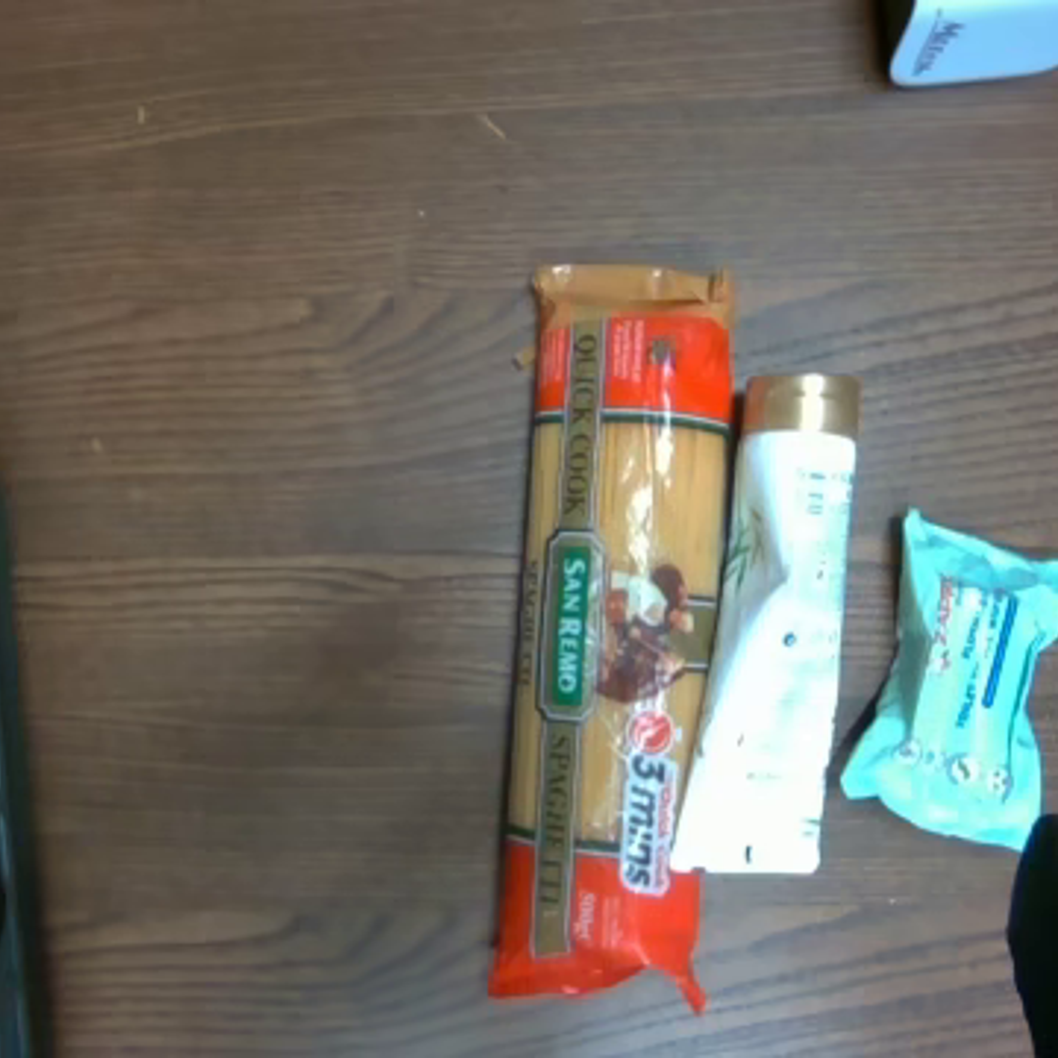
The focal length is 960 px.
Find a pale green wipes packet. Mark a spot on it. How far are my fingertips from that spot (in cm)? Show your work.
Where the fingertips would meet: pixel (481, 869), depth ≈ 9.5 cm
Pale green wipes packet: pixel (947, 762), depth ≈ 39.6 cm
Forward = object depth - fingertip depth = 39.6 - 9.5 = 30.1 cm
Right of the fingertips ≈ 19.1 cm
Down from the fingertips ≈ 6.3 cm
Total distance = √(forward² + right² + down²) = √(30.1² + 19.1² + 6.3²) = 36.2 cm
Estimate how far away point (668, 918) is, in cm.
39.2
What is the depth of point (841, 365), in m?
0.441
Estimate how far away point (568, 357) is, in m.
0.423
